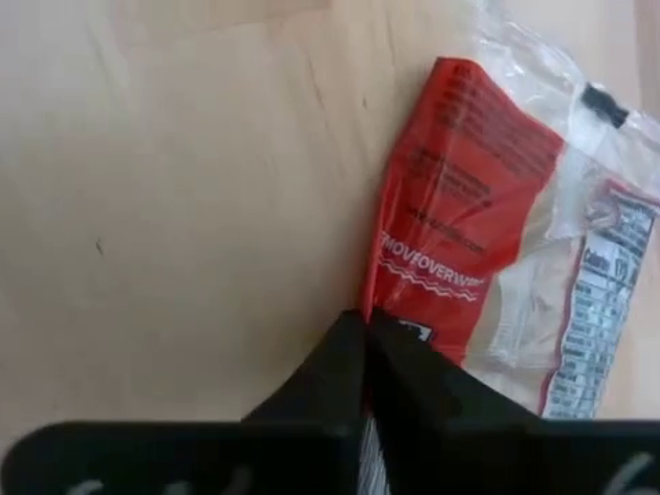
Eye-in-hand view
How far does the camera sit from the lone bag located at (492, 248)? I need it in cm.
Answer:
11.5 cm.
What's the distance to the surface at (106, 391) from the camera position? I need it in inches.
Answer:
3.3 in.
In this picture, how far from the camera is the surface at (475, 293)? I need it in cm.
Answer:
11.5 cm.
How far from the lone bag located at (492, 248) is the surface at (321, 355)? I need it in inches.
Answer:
2.4 in.
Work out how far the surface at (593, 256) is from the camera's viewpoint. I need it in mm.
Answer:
132 mm.
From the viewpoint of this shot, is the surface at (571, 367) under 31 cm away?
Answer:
Yes.
